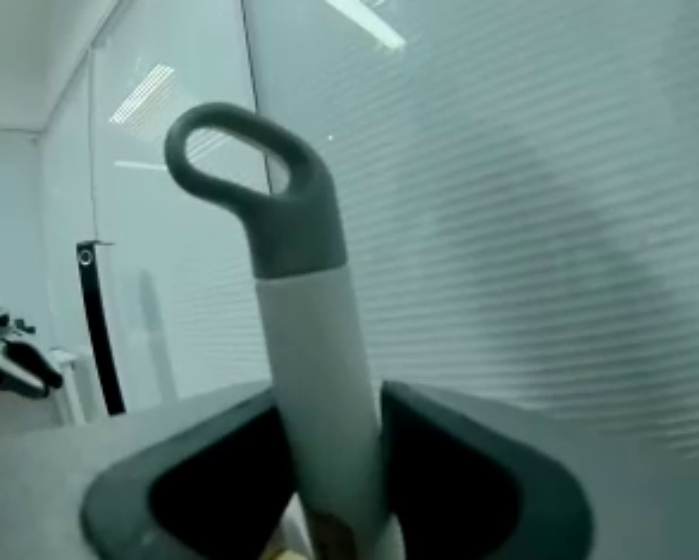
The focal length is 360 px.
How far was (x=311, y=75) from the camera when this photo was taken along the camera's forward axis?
671mm

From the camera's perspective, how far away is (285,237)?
0.088 m

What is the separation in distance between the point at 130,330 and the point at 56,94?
1698mm

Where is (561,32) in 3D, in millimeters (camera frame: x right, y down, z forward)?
(317, -352, 401)

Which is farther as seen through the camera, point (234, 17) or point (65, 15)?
point (65, 15)

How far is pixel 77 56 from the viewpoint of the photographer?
145.8 centimetres

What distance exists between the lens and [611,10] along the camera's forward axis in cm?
35.1

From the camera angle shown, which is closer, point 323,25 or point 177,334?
point 323,25

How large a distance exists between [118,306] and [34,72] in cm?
213.1

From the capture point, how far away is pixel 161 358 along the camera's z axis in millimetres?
1244

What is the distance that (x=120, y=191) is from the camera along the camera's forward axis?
1.261 m

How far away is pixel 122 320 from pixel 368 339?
1193mm

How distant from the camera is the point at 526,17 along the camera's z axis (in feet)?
1.388

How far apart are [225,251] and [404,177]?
0.533m

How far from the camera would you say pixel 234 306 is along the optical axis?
926 mm

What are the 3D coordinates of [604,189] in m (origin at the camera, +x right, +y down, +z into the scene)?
(0.357, -0.114, 0.428)

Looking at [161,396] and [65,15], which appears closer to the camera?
[161,396]
